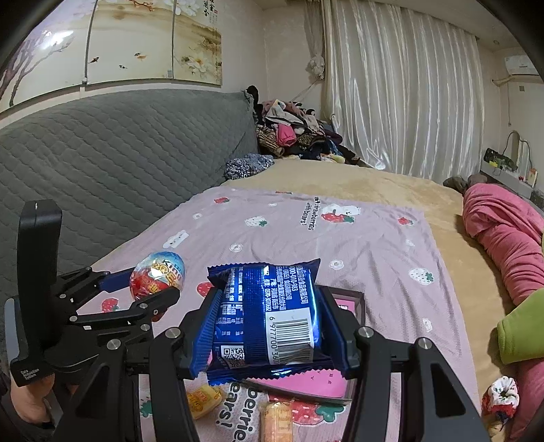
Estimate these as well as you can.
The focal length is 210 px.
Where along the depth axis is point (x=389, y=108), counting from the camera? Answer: Point (x=389, y=108) sits about 1.8m away.
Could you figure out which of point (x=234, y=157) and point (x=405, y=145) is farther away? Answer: Point (x=405, y=145), by depth.
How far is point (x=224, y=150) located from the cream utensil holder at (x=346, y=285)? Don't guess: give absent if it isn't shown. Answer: absent
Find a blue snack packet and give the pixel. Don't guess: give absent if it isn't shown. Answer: (x=269, y=316)
